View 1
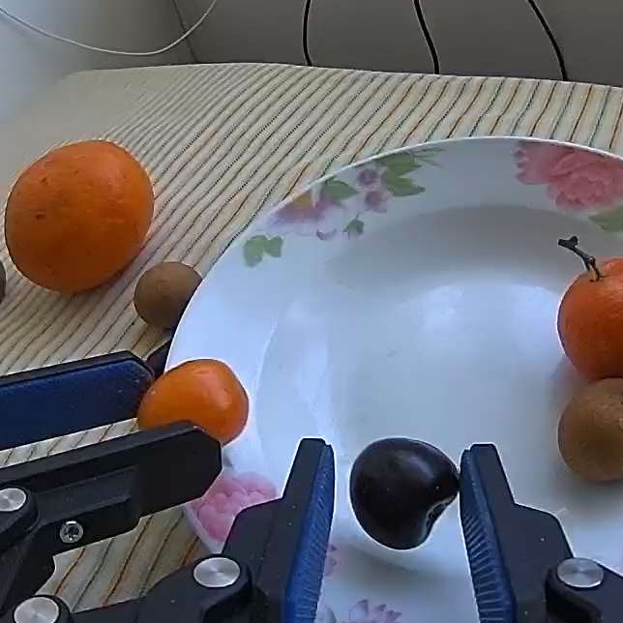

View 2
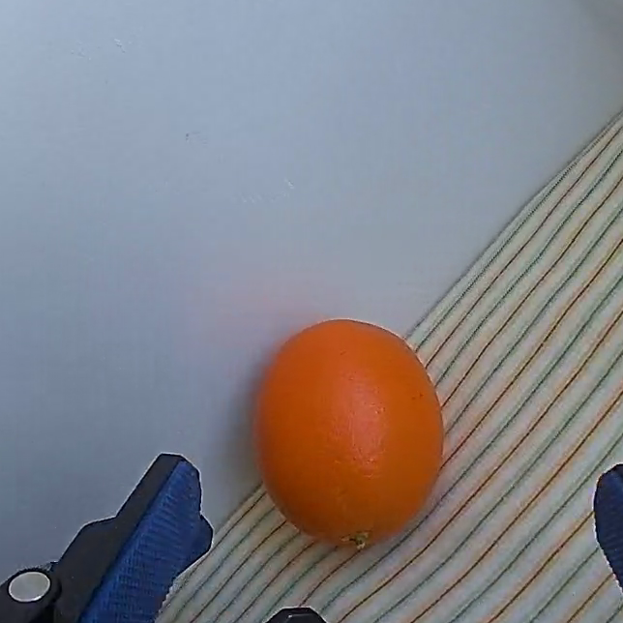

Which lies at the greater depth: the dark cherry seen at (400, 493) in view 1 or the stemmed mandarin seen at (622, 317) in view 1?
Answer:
The stemmed mandarin is the farther one.
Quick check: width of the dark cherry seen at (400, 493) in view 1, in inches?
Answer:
Approximately 0.8 inches.
